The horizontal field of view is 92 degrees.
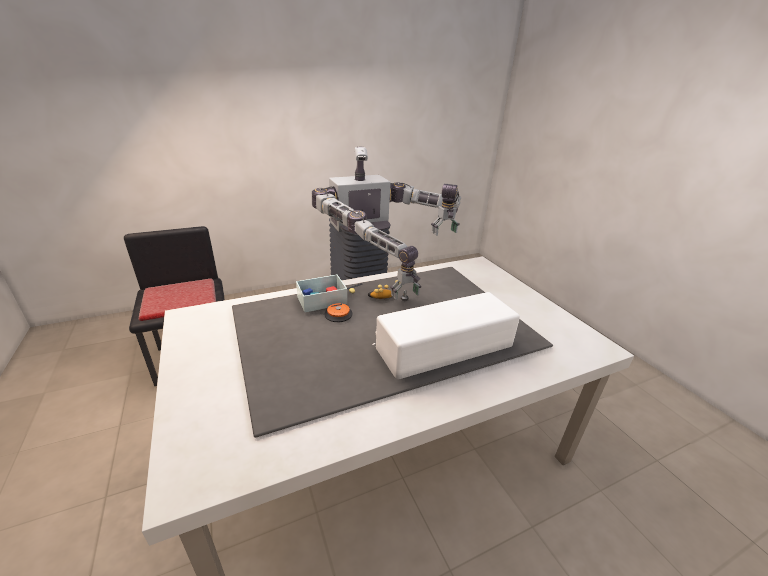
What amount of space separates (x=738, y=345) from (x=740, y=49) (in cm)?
166.8

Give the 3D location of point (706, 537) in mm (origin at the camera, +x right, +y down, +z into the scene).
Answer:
(1485, 1149, 1720)

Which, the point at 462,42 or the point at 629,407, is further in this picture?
the point at 462,42

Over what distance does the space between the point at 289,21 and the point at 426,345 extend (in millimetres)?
2553

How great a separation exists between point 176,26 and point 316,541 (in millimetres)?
3074

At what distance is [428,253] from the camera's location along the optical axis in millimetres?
4116

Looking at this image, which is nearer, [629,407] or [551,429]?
[551,429]

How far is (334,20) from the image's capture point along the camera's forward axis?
2735mm

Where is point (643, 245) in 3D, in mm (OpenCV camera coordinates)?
(1852, -303, 2667)

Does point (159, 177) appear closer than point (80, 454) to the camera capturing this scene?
No

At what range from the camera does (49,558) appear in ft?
5.069

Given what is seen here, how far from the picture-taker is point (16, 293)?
272.7cm

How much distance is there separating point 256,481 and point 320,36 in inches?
115.32

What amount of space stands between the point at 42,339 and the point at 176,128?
1836mm

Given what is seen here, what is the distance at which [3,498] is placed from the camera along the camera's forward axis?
5.734 feet

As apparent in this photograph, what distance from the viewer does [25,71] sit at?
87.44 inches

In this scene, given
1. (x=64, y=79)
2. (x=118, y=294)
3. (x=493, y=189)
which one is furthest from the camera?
(x=493, y=189)

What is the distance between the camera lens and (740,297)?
2207mm

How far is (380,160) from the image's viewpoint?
338.4 centimetres

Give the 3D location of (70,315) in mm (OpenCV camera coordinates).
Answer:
(-2470, 217, 2943)

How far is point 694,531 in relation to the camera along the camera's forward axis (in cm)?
174.1

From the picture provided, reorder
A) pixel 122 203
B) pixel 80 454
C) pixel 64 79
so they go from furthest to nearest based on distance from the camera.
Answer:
pixel 122 203, pixel 64 79, pixel 80 454

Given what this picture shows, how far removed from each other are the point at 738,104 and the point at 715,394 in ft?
5.731
